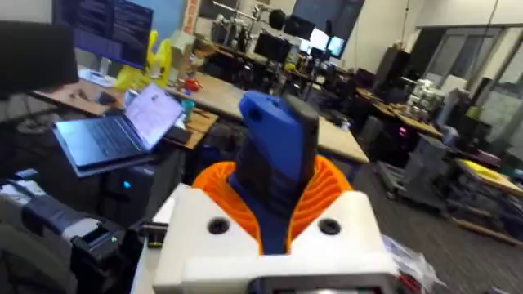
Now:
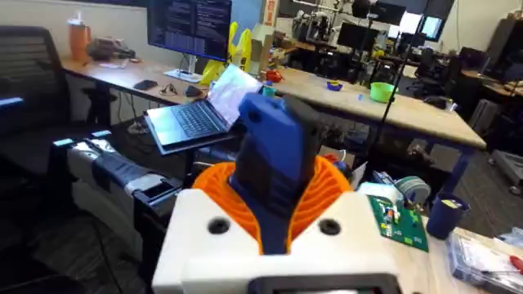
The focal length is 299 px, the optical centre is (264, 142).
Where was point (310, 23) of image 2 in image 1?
[229, 28]
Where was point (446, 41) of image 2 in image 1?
[346, 59]
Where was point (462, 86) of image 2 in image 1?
[357, 105]
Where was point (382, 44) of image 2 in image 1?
[294, 57]
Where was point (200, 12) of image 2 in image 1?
[117, 15]
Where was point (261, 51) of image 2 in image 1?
[180, 58]
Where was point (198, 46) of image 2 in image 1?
[113, 50]
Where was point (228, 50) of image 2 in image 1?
[146, 57]
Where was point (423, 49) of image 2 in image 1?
[328, 65]
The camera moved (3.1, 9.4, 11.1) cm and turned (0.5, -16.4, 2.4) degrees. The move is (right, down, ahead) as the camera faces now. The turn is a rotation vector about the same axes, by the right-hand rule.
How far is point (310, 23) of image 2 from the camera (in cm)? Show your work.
Match in image 1: (229, 28)
Lens distortion: small
With the camera's turn undone = (229, 28) rotated by (-0.5, 16.4, -2.4) degrees = (310, 30)
Disparity in y = 30 − 23 = 7 px, too small to triangulate
Estimated depth ≈ 472.7 cm
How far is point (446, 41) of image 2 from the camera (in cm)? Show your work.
Match in image 1: (346, 59)
Lens distortion: small
With the camera's turn undone = (346, 59) rotated by (-0.5, 16.4, -2.4) degrees = (444, 45)
Disparity in y = 45 − 41 = 4 px, too small to triangulate
Estimated depth ≈ 606.9 cm
